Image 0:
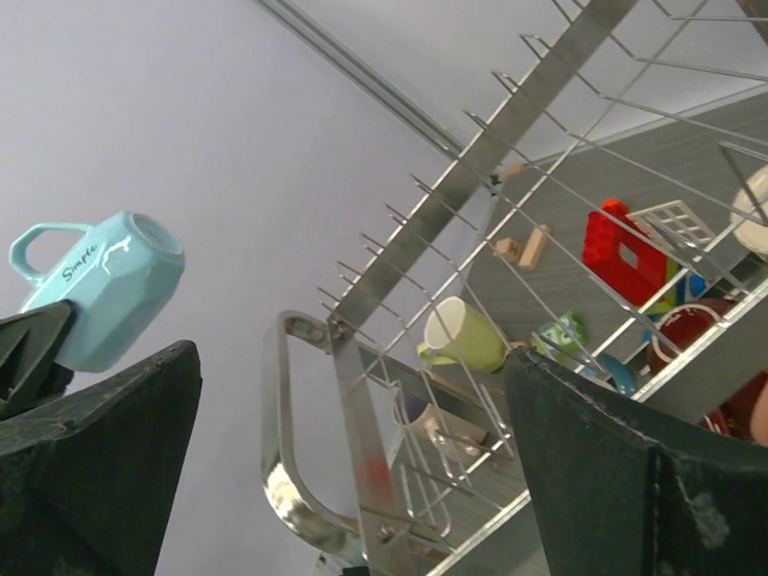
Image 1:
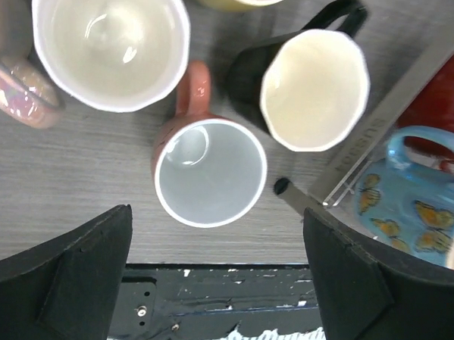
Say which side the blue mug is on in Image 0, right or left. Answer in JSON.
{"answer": "left"}
